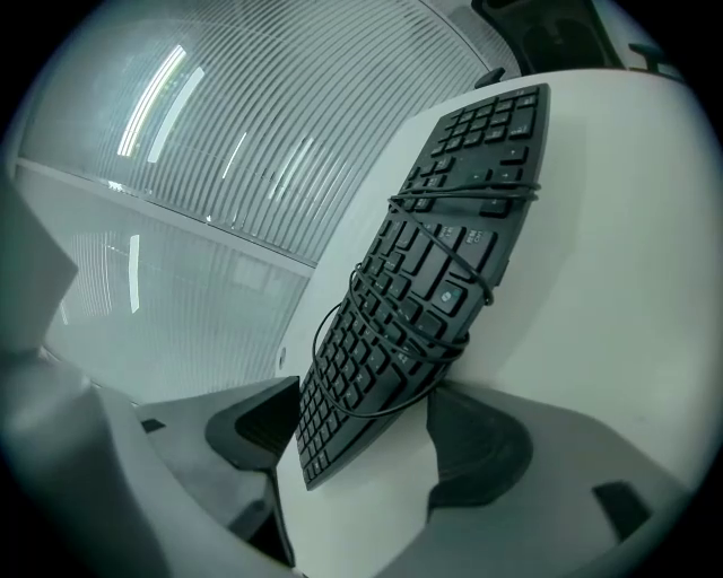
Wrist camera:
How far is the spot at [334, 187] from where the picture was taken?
Approximately 14.9 inches.
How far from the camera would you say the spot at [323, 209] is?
About 15.6 inches.
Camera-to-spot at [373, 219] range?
Around 10.6 inches.
